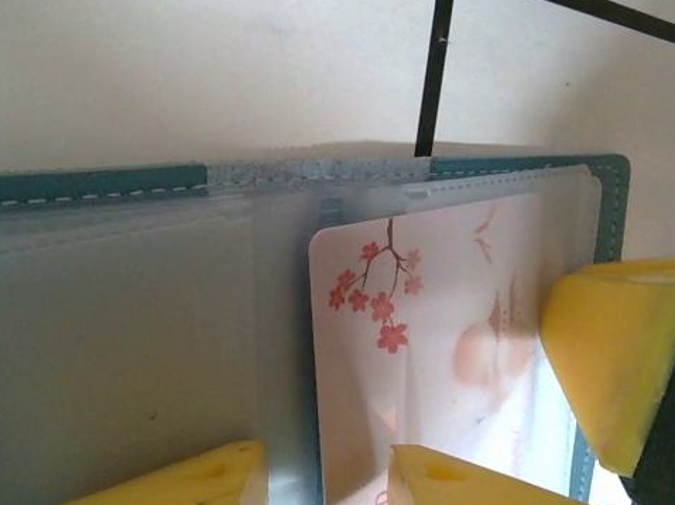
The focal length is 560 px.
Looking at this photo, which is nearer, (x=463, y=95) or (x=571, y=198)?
(x=463, y=95)

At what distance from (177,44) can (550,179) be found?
81 millimetres

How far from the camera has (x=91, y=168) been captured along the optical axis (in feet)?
0.249

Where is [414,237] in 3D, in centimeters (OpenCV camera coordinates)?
(1.4, -0.3, 10.0)

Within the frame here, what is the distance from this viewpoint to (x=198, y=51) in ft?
0.262

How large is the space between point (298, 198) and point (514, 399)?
6.8 cm

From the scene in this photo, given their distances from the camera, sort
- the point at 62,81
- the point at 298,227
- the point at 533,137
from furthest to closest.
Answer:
1. the point at 533,137
2. the point at 298,227
3. the point at 62,81

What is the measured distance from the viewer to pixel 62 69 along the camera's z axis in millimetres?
72

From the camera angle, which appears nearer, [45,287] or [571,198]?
[45,287]

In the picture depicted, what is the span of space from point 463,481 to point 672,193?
0.356 ft

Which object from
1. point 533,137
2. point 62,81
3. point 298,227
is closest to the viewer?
point 62,81

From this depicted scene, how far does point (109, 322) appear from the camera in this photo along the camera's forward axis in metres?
0.081

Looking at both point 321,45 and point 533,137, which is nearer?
point 321,45

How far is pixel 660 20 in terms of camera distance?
0.423 ft

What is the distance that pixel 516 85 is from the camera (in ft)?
0.365

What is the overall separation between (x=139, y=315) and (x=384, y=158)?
0.161 ft

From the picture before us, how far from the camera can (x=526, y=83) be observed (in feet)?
0.369

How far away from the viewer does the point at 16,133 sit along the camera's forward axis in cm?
7.1

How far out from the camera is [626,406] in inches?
3.48

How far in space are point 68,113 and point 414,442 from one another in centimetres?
8.2

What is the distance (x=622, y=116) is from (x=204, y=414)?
0.111 metres

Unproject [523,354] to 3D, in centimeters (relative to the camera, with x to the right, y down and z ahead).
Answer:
(4.0, 2.2, 12.1)

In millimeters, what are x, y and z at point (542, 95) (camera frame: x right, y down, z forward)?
(42, -32, 116)
